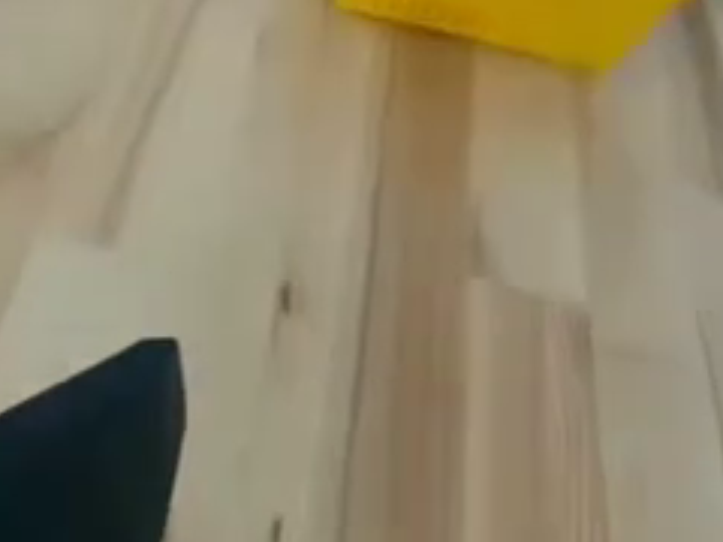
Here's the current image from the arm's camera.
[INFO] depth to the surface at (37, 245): 279 millimeters
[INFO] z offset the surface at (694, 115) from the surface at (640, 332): 96 millimeters
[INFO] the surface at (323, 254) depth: 309 millimeters
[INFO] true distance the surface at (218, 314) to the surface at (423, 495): 77 millimeters
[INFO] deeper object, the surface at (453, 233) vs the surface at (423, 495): The surface at (453, 233)
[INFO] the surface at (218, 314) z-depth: 283 millimeters
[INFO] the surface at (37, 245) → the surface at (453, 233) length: 133 millimeters
